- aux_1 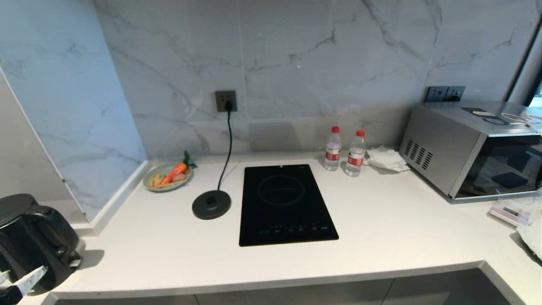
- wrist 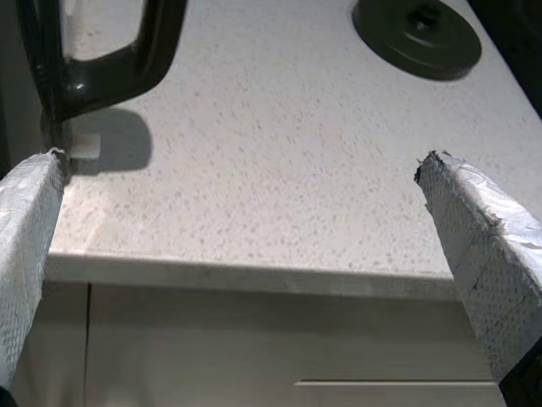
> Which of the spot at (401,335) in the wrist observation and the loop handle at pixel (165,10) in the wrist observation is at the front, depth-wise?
the loop handle at pixel (165,10) in the wrist observation
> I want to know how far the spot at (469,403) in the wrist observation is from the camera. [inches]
35.4 in
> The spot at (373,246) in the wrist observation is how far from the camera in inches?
13.9 in
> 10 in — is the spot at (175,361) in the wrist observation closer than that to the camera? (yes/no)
no
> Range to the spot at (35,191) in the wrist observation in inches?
3.8 in
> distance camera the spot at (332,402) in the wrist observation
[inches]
32.4 in
